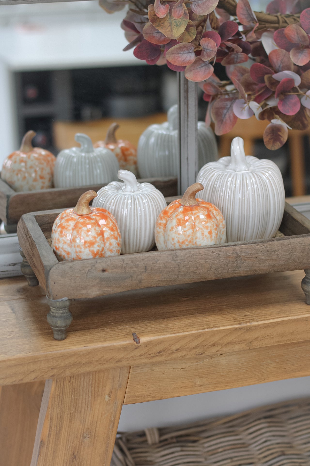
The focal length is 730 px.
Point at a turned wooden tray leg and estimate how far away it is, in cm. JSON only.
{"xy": [59, 317], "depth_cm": 110.6}
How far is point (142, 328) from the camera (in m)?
1.16
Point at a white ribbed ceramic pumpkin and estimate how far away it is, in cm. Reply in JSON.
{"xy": [245, 193], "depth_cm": 121.1}
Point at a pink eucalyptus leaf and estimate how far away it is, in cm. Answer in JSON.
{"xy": [223, 115], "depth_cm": 128.8}
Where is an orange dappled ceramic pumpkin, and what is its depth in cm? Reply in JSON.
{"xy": [85, 232], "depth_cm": 112.8}
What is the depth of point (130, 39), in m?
1.36
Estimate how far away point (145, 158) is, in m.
1.45
